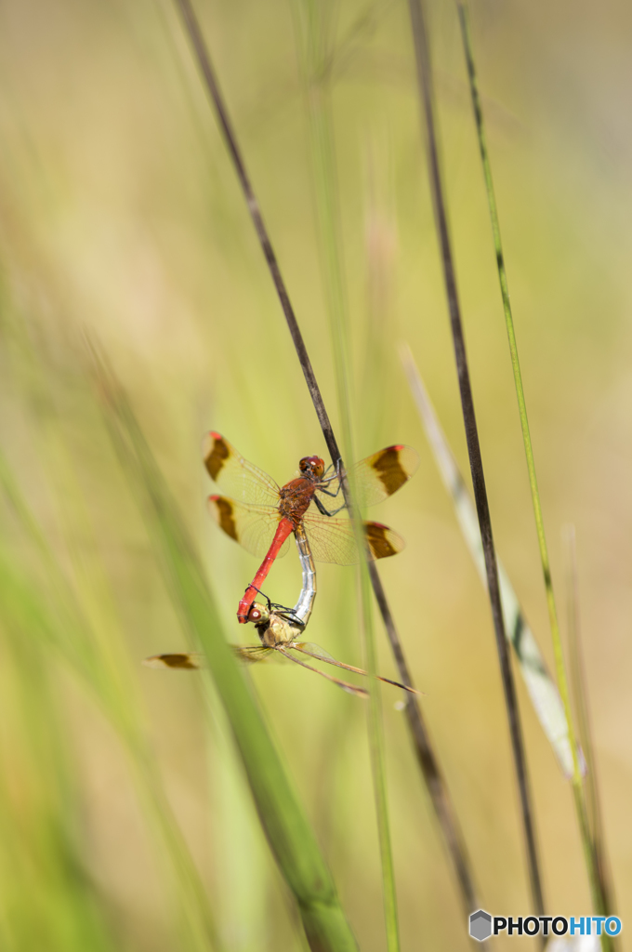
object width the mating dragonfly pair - 5cm
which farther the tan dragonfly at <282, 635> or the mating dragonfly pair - the mating dragonfly pair
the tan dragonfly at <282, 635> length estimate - 5cm
